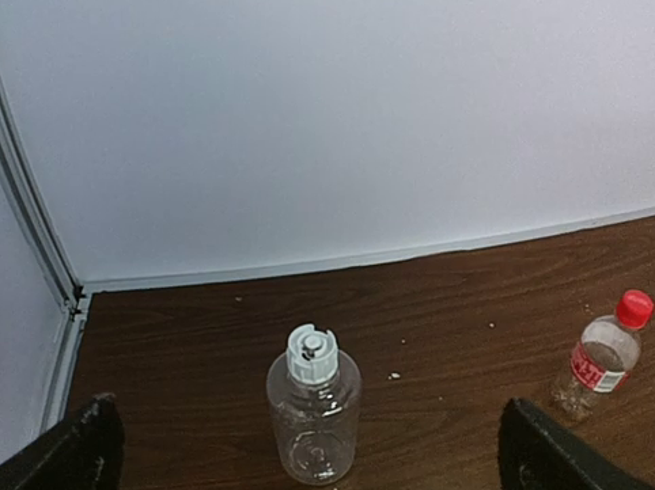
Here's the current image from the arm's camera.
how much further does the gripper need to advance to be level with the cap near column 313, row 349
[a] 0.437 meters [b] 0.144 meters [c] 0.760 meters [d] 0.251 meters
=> [b]
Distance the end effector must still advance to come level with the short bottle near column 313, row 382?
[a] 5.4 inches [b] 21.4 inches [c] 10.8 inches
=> [a]
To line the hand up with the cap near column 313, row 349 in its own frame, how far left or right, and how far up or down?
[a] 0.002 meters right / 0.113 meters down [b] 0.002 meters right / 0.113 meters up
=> [a]
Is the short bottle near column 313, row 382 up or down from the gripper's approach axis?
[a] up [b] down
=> [b]
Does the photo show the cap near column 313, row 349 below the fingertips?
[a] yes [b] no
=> [b]
